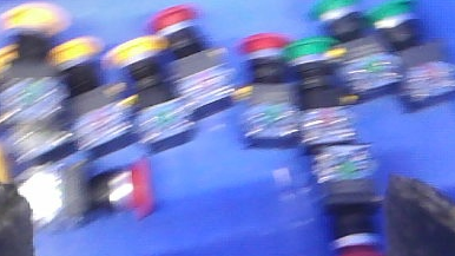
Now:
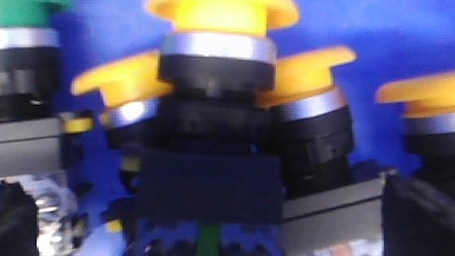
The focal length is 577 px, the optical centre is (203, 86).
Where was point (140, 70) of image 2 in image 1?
[2, 51]
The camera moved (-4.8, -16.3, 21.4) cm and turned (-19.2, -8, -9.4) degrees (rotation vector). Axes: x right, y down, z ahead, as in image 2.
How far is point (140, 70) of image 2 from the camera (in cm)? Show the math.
Same point in image 1: (2, 51)
Lens distortion: small
Without the rotation = (2, 51) rotated by (19.2, 8, 9.4) degrees = (101, -178)
Parallax in y = -178 - 70 = -248 px
Pixels from centre = -178 - 86 = -264 px
Depth = (focal length * move down - pixels from centre * move ahead) / parallax = (577 * (-16.3) - (-264) * 21.4) / (-248) = (-9405.1 - (-5649.6)) / (-248) = -3755.5 / (-248) = 15.1 cm
